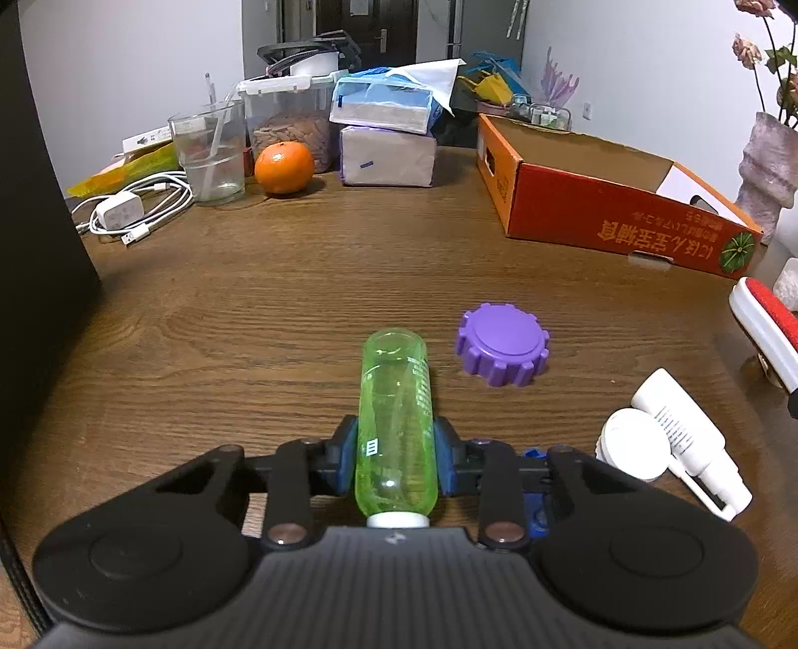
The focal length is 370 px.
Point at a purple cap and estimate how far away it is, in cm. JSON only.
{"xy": [502, 341], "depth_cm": 19.5}
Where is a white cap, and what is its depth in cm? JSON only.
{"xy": [633, 442], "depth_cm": 15.0}
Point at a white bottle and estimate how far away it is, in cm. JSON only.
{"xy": [697, 440], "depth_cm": 14.0}
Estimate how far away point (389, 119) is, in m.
0.34
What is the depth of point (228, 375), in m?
0.20
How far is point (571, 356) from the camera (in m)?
0.21
